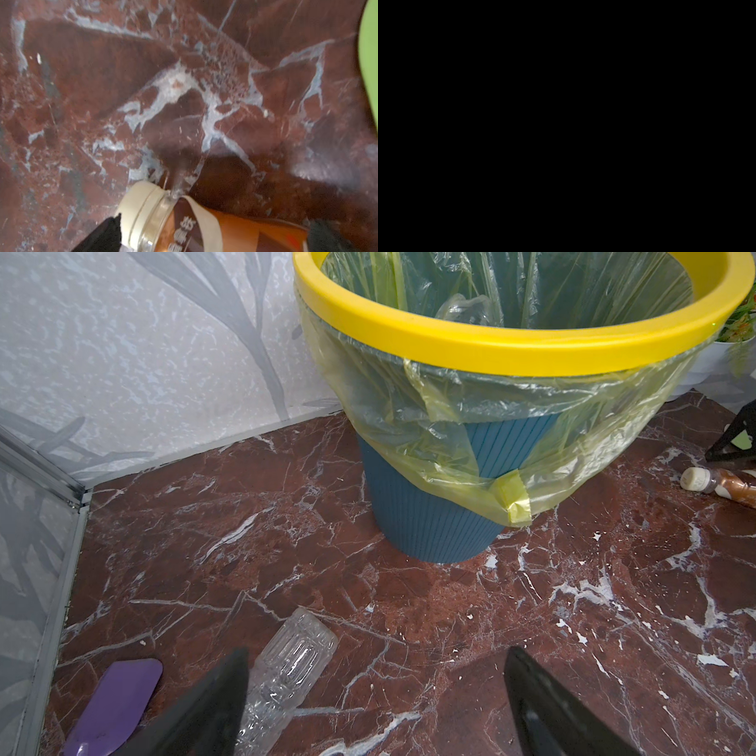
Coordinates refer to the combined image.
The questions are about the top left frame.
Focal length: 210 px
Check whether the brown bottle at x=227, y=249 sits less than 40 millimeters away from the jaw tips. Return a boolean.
True
